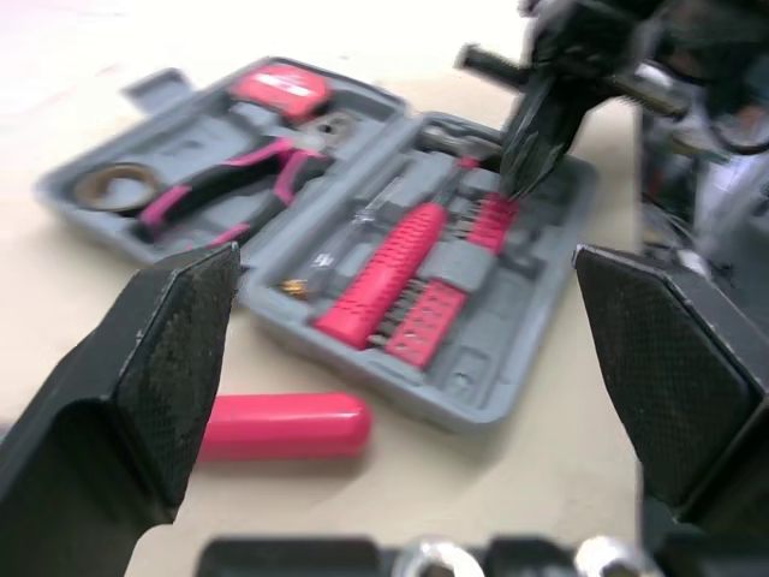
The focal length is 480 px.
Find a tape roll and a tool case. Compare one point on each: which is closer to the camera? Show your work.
Tape roll: pixel (91, 191), depth ≈ 24.5 cm
Tool case: pixel (454, 366), depth ≈ 19.9 cm
Compare the depths: 19.9 < 24.5
Answer: tool case
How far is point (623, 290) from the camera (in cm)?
8.2
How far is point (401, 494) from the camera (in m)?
0.17
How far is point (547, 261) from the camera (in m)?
0.24
